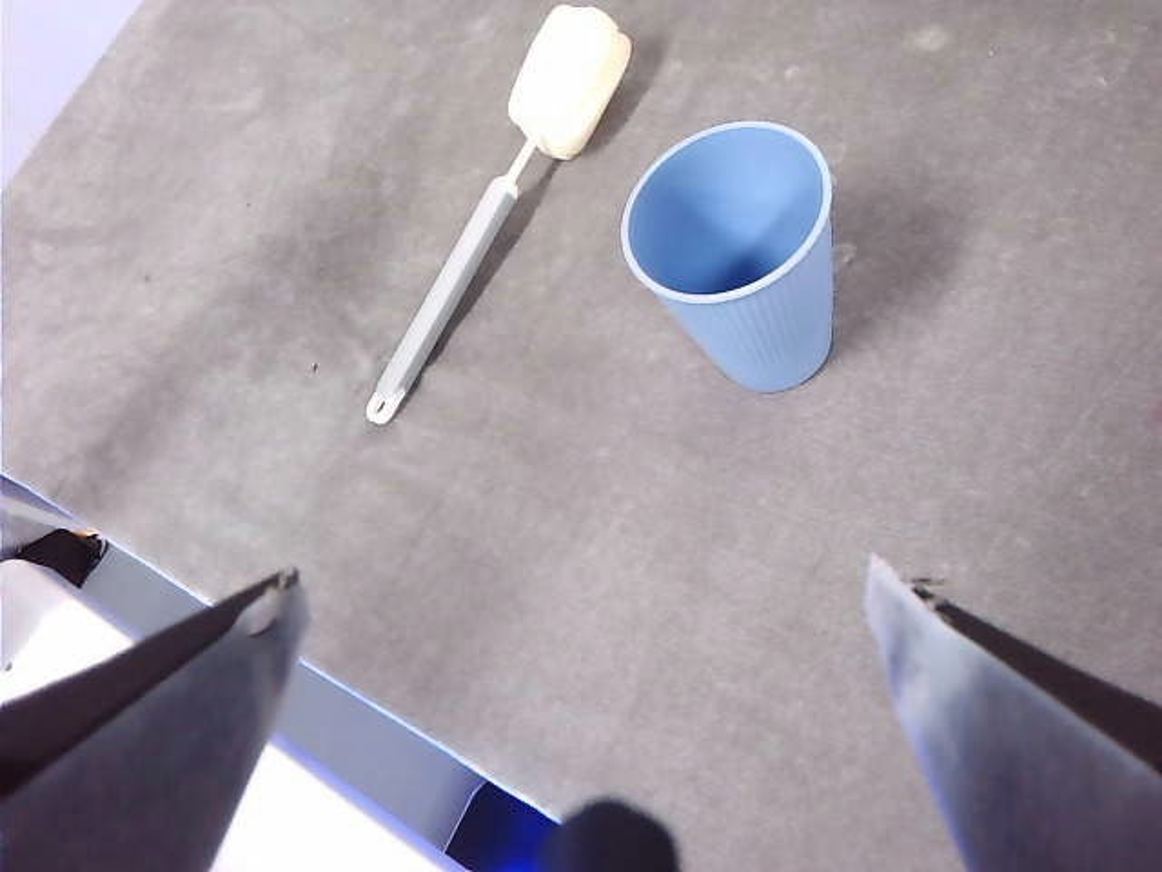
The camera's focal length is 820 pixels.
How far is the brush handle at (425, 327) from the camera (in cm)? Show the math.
Physical size ≈ 16.7 cm
Opposite edges: (372, 422), (510, 178)
Apparent size = √((510 − 372)² + (422 − 178)²) = 280 px
Distance from the camera = focal length × physical size ÷ apparent size = 820 × 16.7 ÷ 280 = 48.9 cm
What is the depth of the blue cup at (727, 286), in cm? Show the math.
Physical size ≈ 11.2 cm
Opposite edges: (724, 124), (729, 377)
Apparent size = √((729 − 724)² + (377 − 124)²) = 253 px
Distance from the camera = focal length × physical size ÷ apparent size = 820 × 11.2 ÷ 253 = 36.3 cm
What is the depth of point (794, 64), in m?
0.47
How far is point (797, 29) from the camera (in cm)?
48.2
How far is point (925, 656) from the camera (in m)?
0.10
